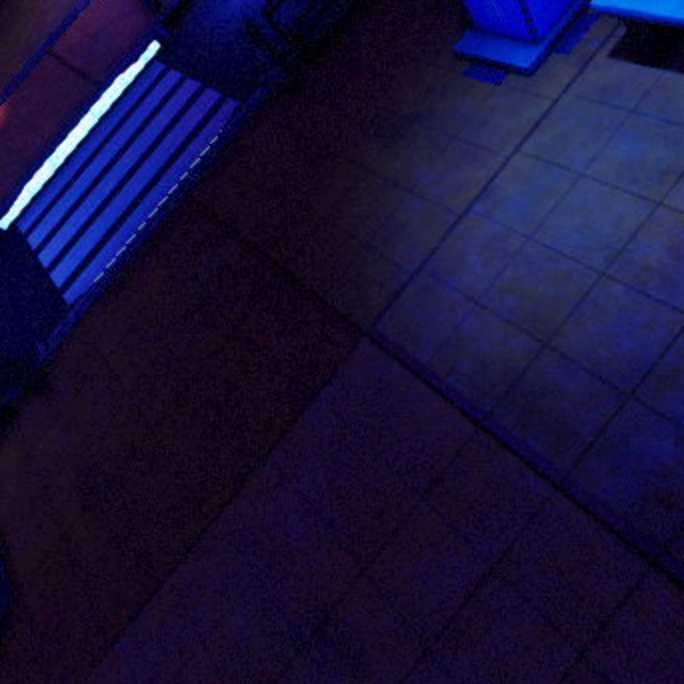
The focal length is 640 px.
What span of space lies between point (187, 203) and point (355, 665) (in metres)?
5.71

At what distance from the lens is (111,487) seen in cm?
675

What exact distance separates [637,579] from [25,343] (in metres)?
8.21

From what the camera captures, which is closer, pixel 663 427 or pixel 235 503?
pixel 663 427

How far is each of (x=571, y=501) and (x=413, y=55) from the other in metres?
5.13

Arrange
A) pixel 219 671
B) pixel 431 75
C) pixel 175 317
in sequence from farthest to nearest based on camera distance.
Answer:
pixel 175 317 → pixel 431 75 → pixel 219 671

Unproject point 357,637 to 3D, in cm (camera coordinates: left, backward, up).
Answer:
(-9, -486, -209)

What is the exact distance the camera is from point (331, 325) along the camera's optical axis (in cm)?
613

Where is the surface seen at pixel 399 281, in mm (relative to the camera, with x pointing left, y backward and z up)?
(-518, -5930, 593)

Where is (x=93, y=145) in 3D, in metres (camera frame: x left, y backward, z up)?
(4.34, -10.65, 3.45)

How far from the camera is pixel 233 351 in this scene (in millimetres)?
6650

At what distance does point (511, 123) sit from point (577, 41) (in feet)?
3.36

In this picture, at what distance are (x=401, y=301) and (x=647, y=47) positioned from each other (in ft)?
9.81

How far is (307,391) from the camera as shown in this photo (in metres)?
5.96

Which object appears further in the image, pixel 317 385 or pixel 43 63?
pixel 43 63

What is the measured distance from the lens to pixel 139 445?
679 centimetres

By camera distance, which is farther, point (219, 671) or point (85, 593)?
point (85, 593)

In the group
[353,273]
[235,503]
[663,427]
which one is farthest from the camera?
[353,273]

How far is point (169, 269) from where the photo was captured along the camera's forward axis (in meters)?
7.77

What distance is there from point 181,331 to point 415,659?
414 centimetres

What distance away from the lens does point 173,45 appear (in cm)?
1071

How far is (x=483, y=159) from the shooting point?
19.7 feet

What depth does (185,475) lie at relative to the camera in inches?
248
